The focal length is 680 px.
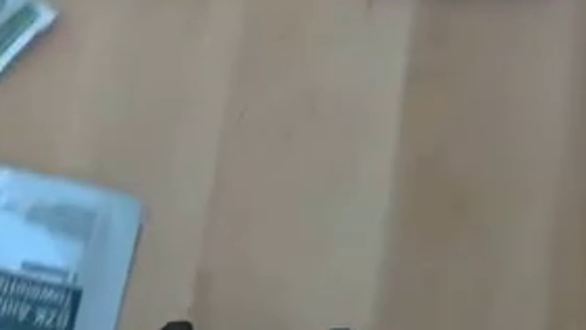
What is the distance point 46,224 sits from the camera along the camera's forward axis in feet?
0.552

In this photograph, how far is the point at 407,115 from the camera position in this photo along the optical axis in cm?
18.7

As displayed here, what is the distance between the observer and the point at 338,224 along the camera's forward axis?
0.581 feet

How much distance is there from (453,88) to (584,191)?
0.043 meters

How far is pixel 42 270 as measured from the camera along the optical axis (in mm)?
165

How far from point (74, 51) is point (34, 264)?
0.193 ft

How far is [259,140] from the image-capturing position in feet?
0.592

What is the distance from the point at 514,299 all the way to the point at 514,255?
0.037 feet

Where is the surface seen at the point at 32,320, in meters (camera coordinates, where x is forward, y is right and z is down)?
(0.162, -0.066, 0.039)

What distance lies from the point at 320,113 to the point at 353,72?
0.015m

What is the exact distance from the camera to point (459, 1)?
0.644 ft

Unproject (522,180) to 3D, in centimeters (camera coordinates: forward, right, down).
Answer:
(18.5, 5.9, 0.5)

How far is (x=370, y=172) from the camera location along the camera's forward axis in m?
0.182

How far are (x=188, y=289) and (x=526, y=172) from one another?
9.3 cm

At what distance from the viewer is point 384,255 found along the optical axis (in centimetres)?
17.6

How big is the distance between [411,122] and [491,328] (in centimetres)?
5.7

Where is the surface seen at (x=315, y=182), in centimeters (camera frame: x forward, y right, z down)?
(17.9, 0.6, 0.5)

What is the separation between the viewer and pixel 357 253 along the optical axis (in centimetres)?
17.6
